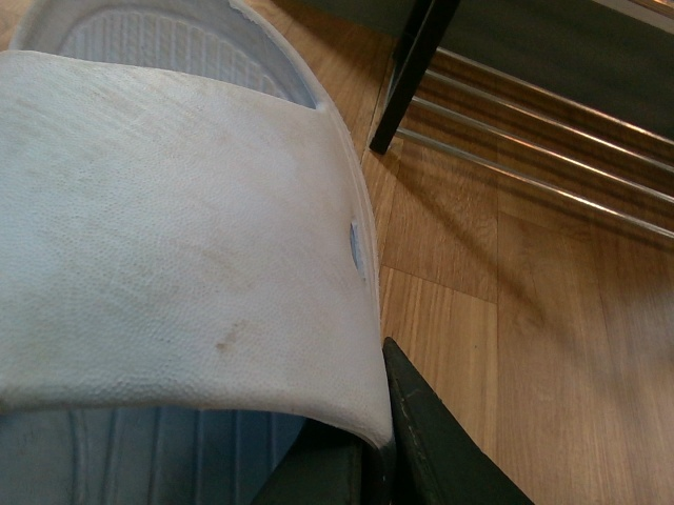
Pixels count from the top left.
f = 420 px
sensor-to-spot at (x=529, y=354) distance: 38.1 centimetres
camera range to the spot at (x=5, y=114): 6.6 centimetres
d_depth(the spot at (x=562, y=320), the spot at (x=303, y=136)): 32.7 centimetres
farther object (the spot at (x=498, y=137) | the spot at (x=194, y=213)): the spot at (x=498, y=137)
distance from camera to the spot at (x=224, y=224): 6.3 centimetres
